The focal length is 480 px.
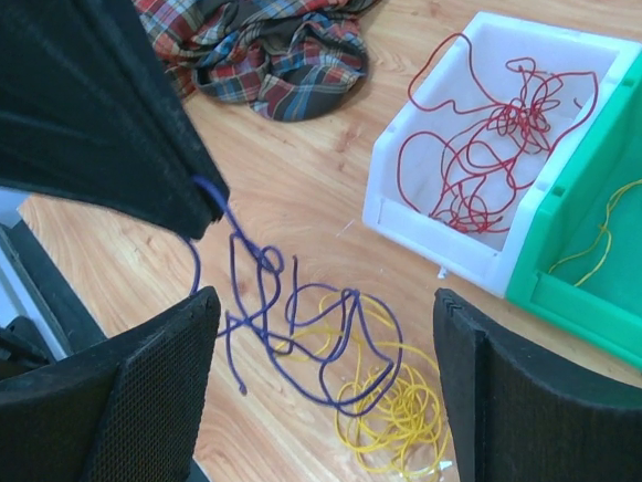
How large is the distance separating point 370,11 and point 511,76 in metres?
0.232

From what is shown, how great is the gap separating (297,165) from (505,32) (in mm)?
214

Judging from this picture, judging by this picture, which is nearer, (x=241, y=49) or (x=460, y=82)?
(x=460, y=82)

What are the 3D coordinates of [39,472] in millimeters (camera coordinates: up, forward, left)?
(-30, 63, 36)

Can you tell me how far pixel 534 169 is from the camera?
36.2cm

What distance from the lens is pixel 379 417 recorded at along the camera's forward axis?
323mm

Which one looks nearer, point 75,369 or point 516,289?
point 75,369

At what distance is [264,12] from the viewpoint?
47.5 centimetres

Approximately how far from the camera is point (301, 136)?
18.82 inches

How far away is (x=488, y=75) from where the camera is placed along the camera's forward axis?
366mm

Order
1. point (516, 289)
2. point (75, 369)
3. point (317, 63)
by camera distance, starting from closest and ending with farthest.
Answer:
point (75, 369), point (516, 289), point (317, 63)

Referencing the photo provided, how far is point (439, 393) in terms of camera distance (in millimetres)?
316

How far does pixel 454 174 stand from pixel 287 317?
0.593 ft

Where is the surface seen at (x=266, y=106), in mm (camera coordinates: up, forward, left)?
(141, 502, 56)

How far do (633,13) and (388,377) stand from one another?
0.381 m

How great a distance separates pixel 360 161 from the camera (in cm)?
43.5

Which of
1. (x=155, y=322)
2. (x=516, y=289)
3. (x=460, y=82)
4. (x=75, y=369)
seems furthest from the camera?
(x=460, y=82)

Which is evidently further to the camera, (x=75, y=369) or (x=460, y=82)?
(x=460, y=82)

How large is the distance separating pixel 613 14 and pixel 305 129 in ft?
0.986

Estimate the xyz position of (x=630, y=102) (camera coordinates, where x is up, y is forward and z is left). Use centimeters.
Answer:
(8.6, 28.1, -19.1)

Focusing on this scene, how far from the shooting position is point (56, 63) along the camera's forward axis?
0.109 m

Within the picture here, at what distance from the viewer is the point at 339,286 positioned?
382 millimetres

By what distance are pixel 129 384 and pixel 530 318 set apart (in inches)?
11.43
